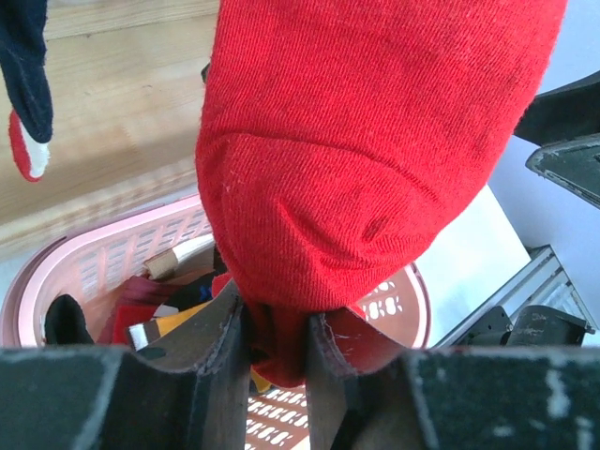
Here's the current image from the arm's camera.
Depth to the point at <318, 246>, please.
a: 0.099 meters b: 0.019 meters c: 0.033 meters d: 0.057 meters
a
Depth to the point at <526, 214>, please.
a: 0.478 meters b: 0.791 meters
b
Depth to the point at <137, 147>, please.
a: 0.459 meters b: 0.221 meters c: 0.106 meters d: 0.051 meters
a
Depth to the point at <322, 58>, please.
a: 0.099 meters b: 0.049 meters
a
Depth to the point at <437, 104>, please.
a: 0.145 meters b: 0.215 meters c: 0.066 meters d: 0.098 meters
d
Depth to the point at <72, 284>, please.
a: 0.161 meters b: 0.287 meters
b
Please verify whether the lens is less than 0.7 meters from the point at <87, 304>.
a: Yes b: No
a
